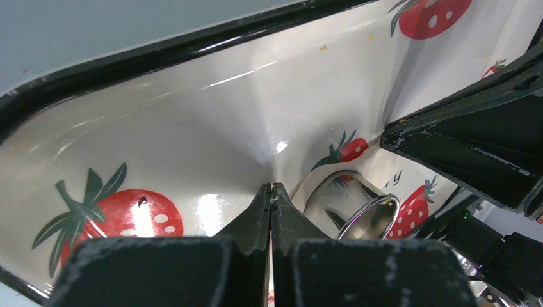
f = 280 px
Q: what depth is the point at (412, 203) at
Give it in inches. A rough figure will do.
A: 12 inches
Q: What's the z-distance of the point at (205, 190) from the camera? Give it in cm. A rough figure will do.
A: 13 centimeters
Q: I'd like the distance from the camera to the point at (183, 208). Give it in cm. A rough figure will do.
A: 12 centimeters
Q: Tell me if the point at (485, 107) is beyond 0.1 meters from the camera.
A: yes
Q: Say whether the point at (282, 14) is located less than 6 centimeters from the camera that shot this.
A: no
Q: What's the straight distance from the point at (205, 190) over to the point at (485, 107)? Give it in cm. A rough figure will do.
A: 14 centimeters
